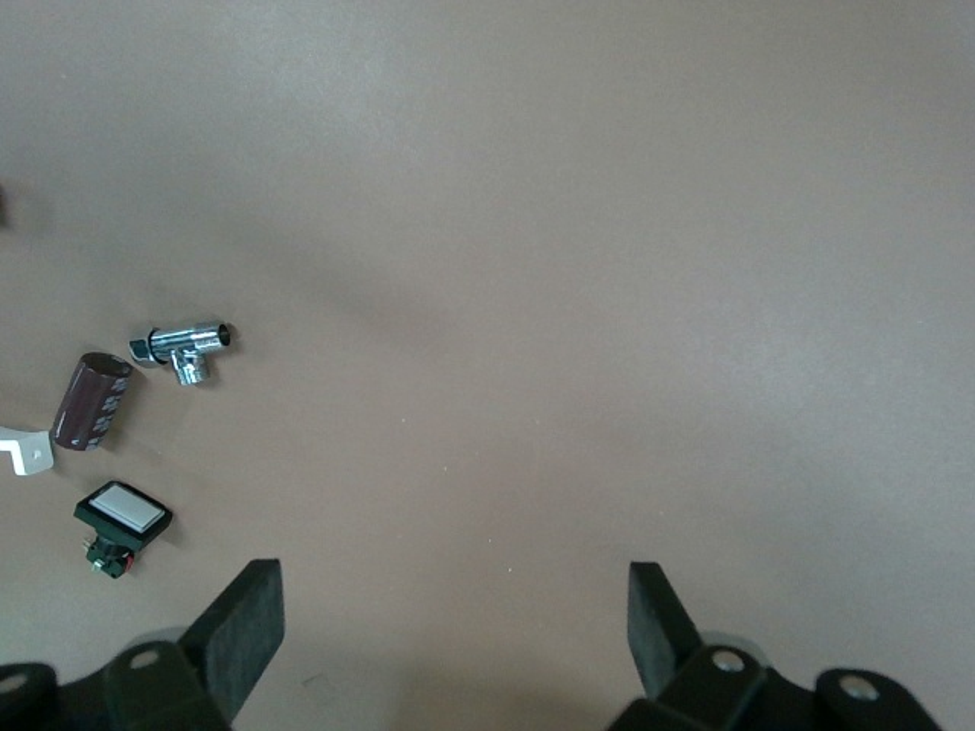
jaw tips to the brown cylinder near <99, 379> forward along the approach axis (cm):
21
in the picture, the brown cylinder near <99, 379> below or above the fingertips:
above
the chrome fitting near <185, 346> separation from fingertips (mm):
288
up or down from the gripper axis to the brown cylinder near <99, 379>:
up
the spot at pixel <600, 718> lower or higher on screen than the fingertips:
lower
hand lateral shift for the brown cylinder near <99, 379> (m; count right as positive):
-0.24
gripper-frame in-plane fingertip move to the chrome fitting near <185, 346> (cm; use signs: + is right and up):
-18, 6
